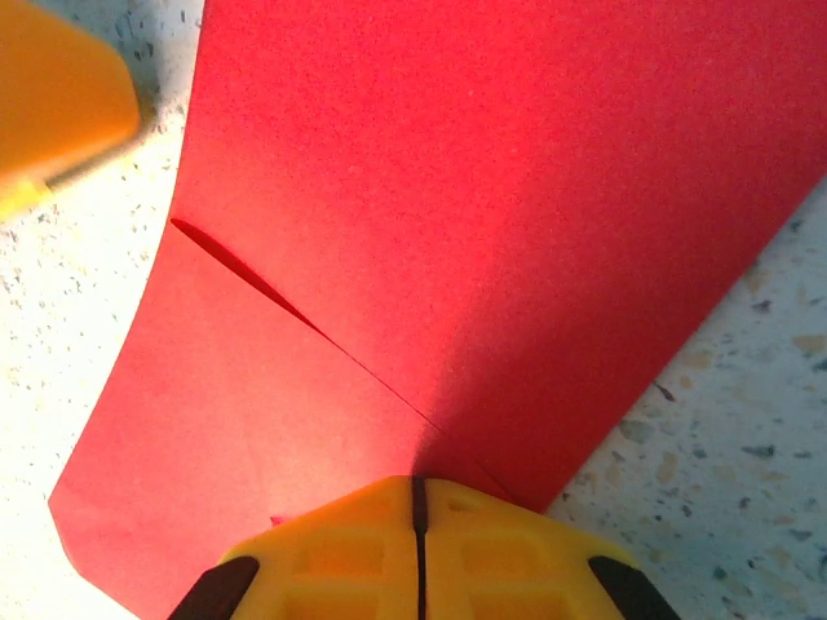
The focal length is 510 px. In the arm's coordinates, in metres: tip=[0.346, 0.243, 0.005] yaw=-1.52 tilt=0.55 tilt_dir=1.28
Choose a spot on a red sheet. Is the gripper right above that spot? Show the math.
Red sheet: pixel (491, 194)
Spot straight below the gripper: (424, 501)
Gap right in the image ≈ 0.013 m
Gap up in the image ≈ 0.055 m
Image right, in the arm's axes = (cos(yaw), sin(yaw)) = (cos(-1.52), sin(-1.52)) = (0.051, -0.999)
Image up, in the arm's axes = (-sin(yaw), cos(yaw)) = (0.999, 0.051)
Move = gap right · image right + gap up · image up = 0.013 · (0.051, -0.999) + 0.055 · (0.999, 0.051) = (0.056, -0.010) m
Target = tip + move = (0.346, 0.243) + (0.056, -0.010) = (0.402, 0.233) m
Length of the move = √(0.056² + (-0.010)²) = 0.057 m
Lined up (within 0.02 m)? 0.057 ≥ 0.02, so no
